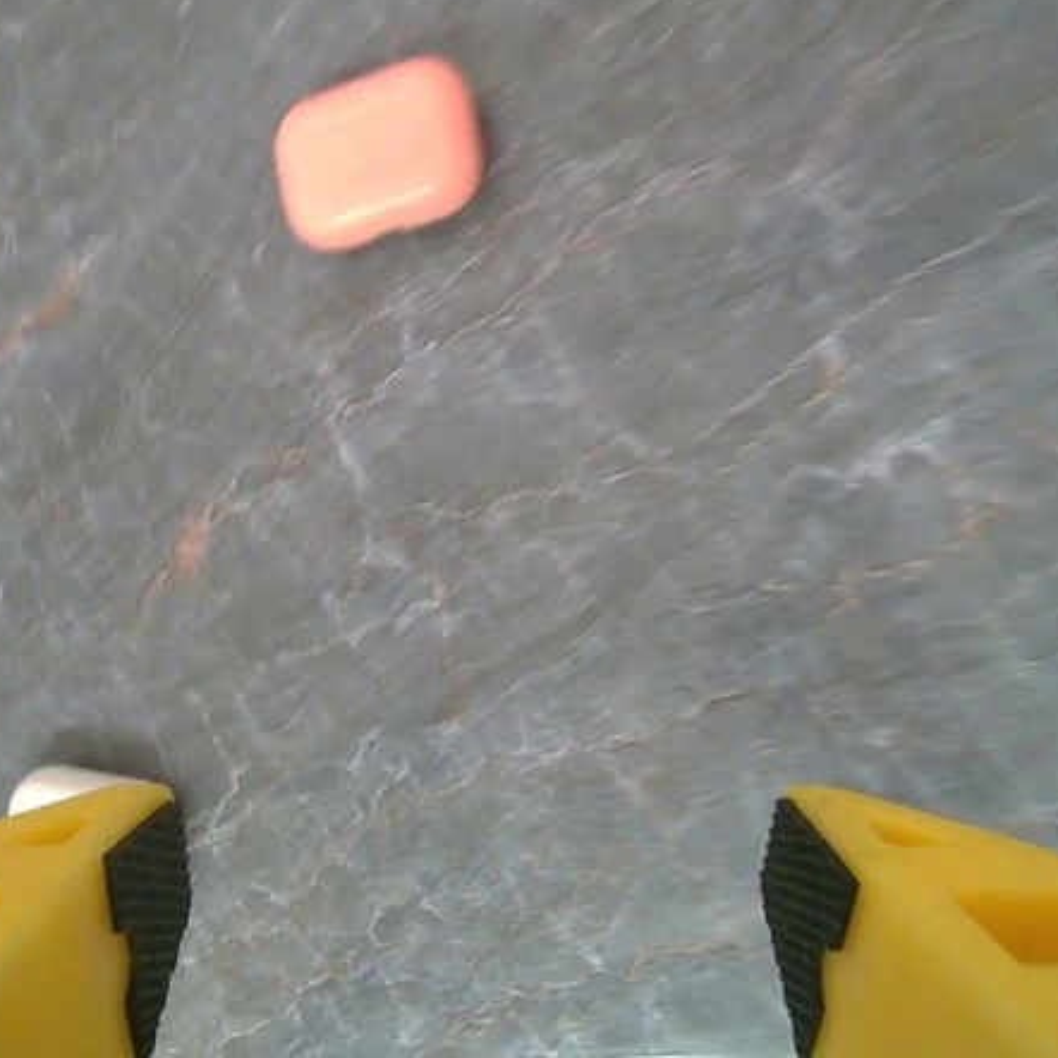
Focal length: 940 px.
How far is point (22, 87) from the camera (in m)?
0.329
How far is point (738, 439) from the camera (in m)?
0.240
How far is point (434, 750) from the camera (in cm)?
26.6
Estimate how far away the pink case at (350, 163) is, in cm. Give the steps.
Physical size ~ 6.1 cm
Opposite edges: (278, 188), (478, 121)
Size in pixels = sqrt((478 - 278)**2 + (188 - 121)**2) = 211 px
Depth = focal length * physical size / size in pixels = 940 * 6.1 / 211 = 27.2 cm
